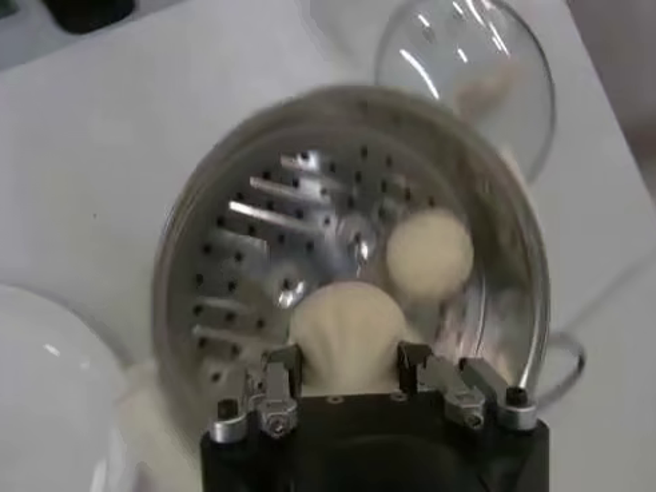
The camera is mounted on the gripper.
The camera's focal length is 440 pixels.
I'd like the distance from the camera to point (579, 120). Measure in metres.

0.658 m

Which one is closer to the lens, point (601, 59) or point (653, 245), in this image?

point (653, 245)

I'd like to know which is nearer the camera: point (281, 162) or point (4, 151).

point (281, 162)

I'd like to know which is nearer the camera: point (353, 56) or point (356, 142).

point (356, 142)

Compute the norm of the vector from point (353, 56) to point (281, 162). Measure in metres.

0.259 m

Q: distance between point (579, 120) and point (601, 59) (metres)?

0.362 m

